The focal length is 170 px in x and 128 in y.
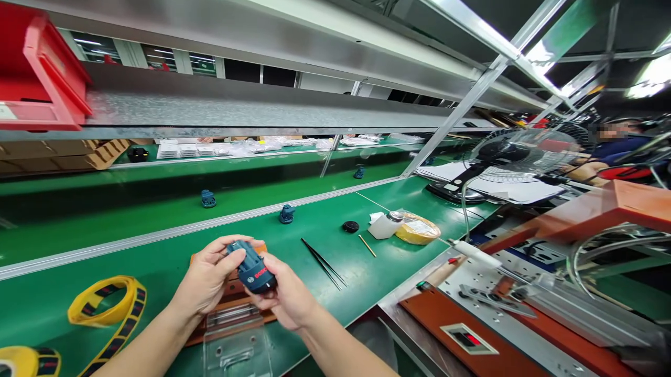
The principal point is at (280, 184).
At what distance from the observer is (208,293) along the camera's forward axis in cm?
20.6

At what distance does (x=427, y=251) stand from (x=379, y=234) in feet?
0.518

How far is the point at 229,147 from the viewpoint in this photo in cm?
111.0

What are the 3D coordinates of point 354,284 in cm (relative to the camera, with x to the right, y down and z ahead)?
(17.7, 31.9, 39.9)

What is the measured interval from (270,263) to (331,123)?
54.8 centimetres

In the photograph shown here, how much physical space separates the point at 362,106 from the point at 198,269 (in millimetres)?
908

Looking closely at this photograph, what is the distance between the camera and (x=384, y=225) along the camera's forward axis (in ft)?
1.637

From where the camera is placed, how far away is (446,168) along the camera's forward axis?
1.110 metres

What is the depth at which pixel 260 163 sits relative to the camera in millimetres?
1759

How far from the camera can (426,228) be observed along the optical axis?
536mm

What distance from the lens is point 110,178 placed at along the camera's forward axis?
87.2cm

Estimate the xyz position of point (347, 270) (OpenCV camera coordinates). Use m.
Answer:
(0.173, 0.295, 0.429)

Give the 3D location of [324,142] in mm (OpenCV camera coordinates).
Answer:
(381, -488, 1441)

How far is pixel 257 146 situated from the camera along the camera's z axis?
1.217 meters

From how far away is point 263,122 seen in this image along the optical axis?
1.438 ft
